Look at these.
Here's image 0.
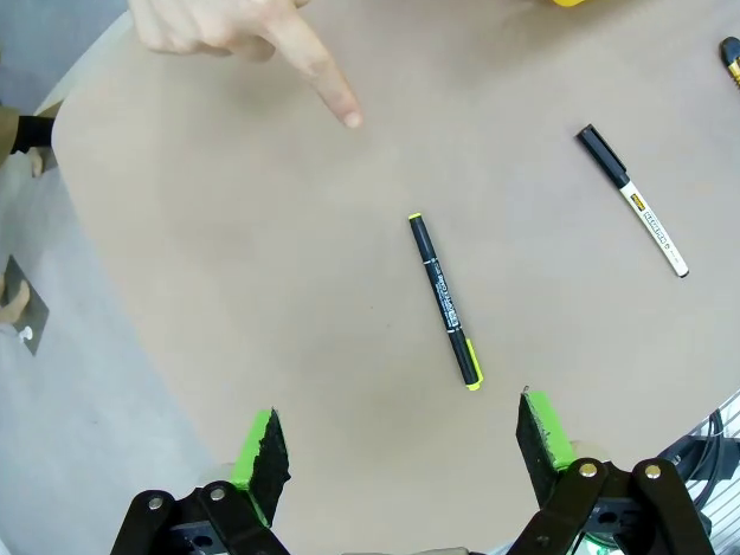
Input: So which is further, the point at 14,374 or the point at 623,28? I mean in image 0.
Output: point at 14,374
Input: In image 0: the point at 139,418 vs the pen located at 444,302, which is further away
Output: point at 139,418
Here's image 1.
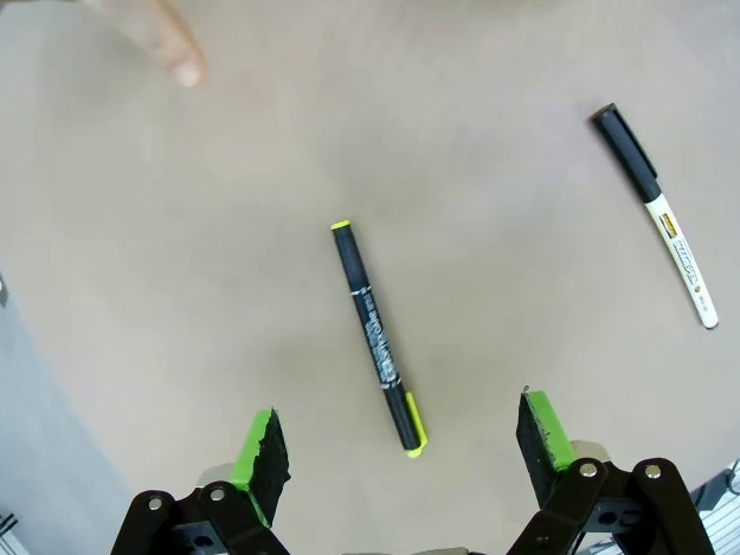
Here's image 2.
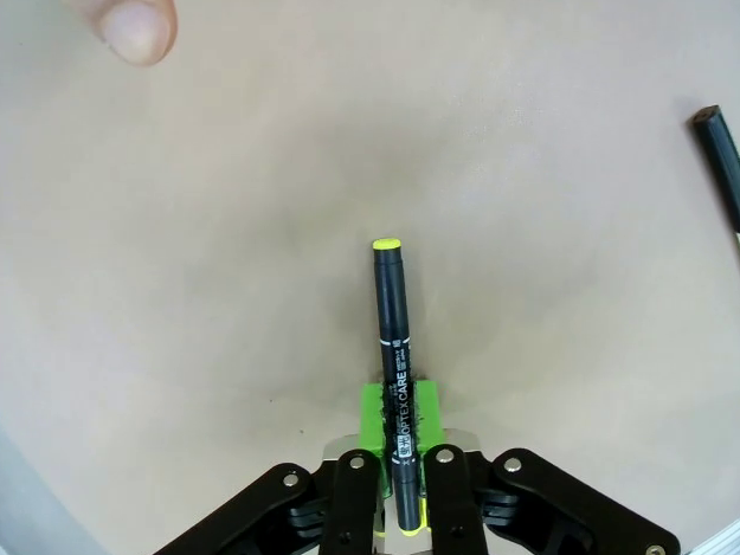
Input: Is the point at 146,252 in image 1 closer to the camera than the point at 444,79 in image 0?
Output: Yes.
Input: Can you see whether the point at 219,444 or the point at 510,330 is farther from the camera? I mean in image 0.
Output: point at 219,444
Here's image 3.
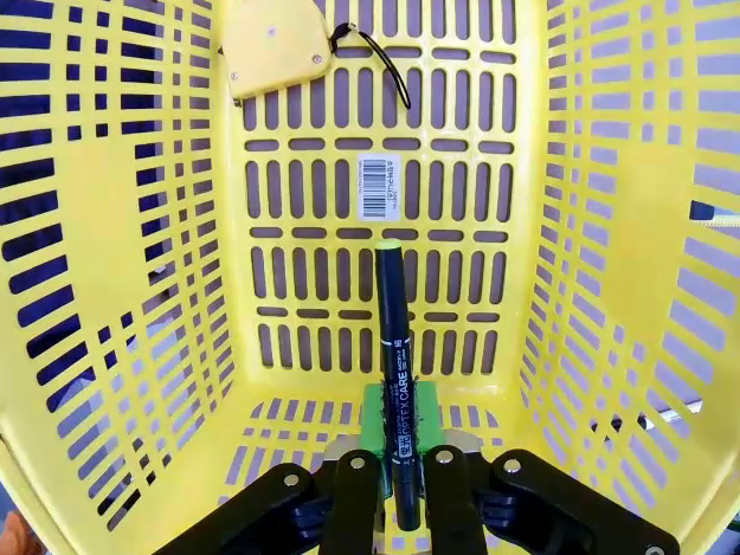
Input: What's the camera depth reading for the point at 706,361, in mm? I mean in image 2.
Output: 151
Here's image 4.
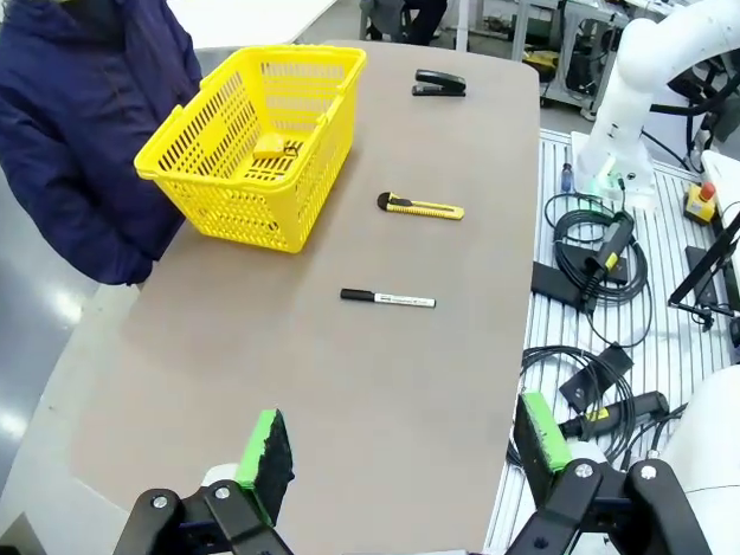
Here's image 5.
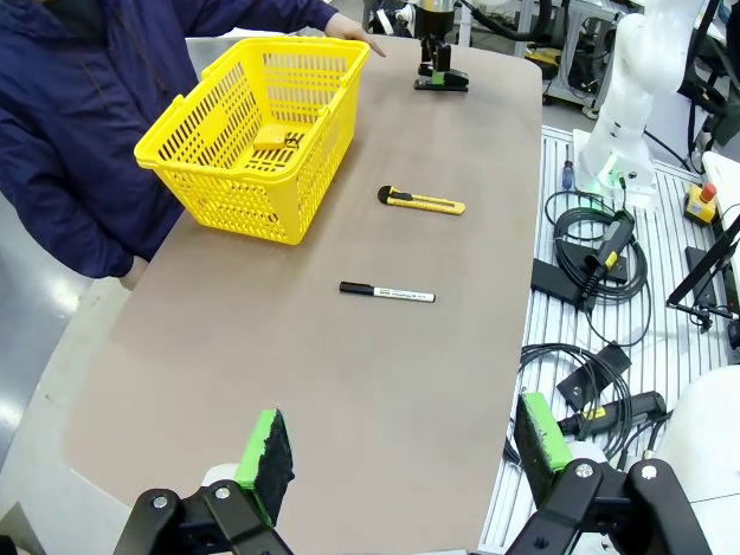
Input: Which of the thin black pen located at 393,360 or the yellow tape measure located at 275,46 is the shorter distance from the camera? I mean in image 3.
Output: thin black pen
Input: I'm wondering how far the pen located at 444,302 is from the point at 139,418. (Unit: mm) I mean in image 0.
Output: 1537
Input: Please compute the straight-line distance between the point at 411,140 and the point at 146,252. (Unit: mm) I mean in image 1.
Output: 165
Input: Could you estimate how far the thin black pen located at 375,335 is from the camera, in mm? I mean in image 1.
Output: 214
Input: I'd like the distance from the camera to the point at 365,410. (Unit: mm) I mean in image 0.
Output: 326
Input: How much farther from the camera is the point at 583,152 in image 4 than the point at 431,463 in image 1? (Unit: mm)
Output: 639
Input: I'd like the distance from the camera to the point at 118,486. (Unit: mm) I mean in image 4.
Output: 469
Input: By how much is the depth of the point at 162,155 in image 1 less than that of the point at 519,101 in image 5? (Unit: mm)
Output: 647
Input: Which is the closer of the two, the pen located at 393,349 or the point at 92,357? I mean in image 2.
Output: pen located at 393,349
